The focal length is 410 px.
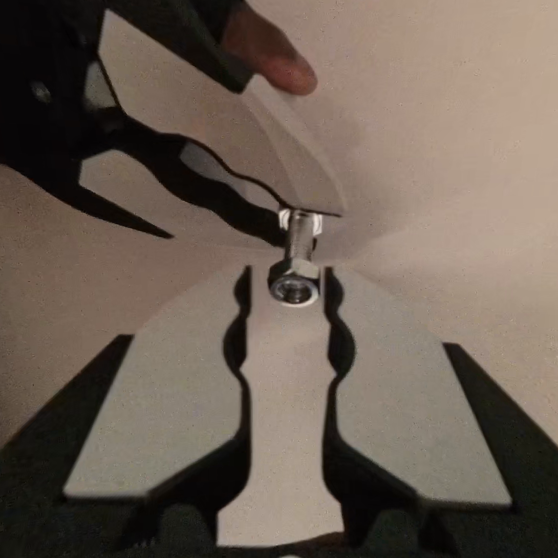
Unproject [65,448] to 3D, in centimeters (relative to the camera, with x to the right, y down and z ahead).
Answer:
(-3.5, 2.8, 6.7)

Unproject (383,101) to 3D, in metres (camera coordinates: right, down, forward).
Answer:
(0.054, -0.091, 0.215)

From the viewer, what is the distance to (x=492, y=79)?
206mm

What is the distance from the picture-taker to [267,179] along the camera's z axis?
14.0cm

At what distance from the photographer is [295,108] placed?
22.3 cm

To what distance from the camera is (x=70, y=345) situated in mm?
246

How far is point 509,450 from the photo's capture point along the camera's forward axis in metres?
0.066

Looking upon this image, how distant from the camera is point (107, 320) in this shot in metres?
0.242

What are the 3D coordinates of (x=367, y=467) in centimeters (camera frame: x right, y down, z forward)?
(1.4, 3.0, 6.5)

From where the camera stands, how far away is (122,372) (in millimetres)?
82

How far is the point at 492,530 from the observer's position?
5.6 cm

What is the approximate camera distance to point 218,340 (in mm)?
91

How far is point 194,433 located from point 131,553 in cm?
2.1
